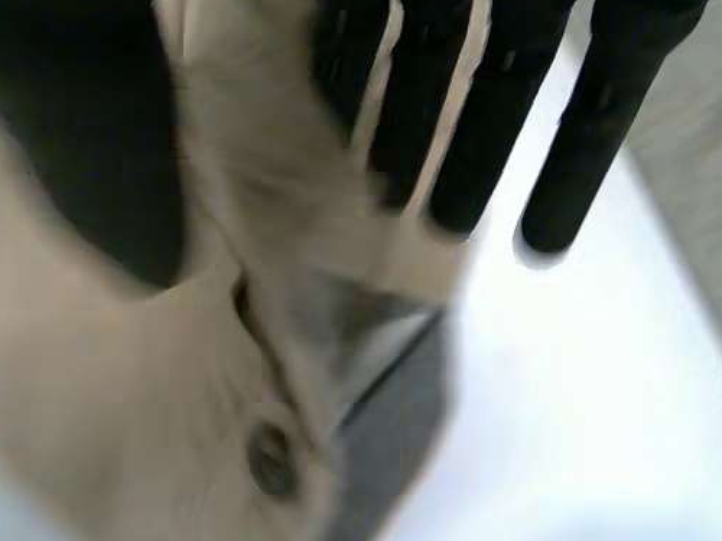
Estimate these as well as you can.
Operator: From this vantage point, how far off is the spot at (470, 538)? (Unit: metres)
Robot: The spot at (470, 538) sits about 0.314 m away.
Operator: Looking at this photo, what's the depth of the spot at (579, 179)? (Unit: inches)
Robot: The depth is 5.2 in.
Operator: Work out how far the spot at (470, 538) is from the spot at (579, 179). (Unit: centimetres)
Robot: Somewhere around 25.0 cm.
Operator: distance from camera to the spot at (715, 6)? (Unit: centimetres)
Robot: Around 59.1 cm.
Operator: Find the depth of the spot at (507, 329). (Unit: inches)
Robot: 16.0 in from the camera.
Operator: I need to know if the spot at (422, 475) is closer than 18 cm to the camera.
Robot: No
